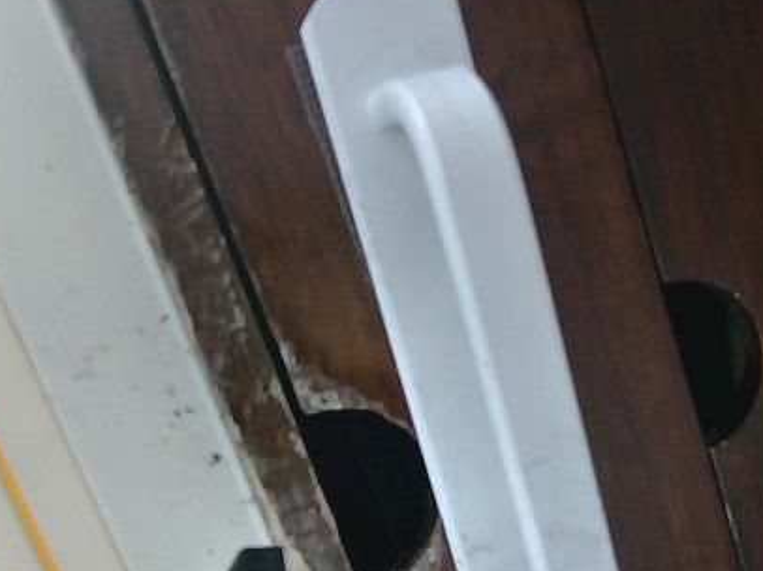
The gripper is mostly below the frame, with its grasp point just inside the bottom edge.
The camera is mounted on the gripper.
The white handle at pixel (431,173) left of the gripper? Yep
